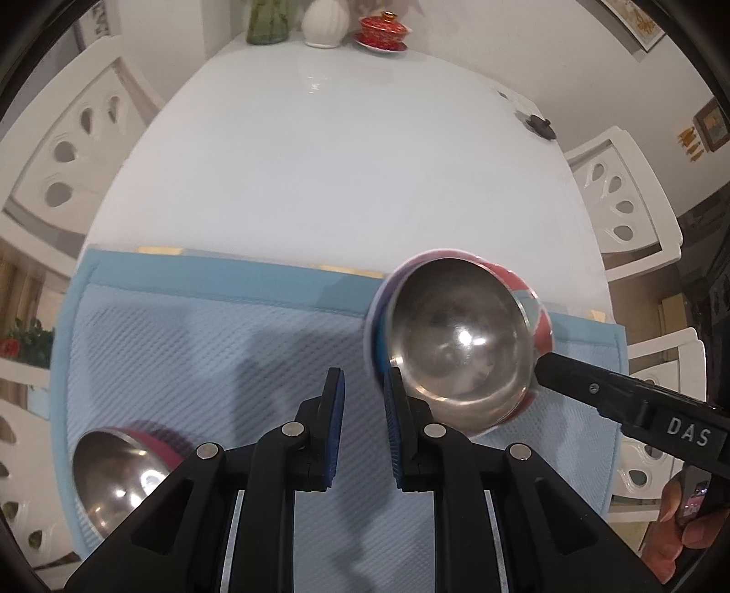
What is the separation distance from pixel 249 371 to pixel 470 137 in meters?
0.43

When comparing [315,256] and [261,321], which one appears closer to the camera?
[261,321]

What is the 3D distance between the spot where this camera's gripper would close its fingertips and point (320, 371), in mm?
84

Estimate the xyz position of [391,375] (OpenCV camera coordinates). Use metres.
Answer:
(0.012, 0.029, 0.110)

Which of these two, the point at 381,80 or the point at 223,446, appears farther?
the point at 381,80

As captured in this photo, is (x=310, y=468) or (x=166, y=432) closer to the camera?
(x=310, y=468)

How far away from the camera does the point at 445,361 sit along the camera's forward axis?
0.15 m

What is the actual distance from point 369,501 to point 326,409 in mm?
168

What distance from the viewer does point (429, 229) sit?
279 mm

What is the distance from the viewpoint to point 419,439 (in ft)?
0.24

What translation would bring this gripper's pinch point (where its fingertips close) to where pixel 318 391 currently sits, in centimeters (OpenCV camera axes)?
(-3.3, 3.2, 7.2)

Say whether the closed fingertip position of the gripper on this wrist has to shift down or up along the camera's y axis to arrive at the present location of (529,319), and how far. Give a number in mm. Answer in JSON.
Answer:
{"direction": "up", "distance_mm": 23}

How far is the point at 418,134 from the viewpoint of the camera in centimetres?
32.6

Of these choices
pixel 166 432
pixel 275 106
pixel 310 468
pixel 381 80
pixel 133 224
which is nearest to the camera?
pixel 310 468

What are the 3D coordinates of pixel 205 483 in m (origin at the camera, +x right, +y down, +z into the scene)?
(-0.036, 0.041, 0.046)

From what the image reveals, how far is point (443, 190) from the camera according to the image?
302 mm

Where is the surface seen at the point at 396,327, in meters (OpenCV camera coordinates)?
(0.018, 0.013, 0.149)

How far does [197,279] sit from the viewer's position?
20.2 centimetres

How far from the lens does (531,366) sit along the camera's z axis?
0.518 ft

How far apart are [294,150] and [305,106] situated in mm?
96

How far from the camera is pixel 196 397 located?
0.593 ft

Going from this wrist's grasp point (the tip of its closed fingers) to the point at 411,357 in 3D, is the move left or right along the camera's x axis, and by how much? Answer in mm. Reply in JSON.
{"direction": "right", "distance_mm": 27}

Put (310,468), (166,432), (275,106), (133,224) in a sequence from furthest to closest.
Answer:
(275,106)
(133,224)
(166,432)
(310,468)

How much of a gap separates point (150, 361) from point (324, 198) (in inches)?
8.76

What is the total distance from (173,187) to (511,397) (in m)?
0.36

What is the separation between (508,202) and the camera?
32.6cm

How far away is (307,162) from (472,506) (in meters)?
0.31
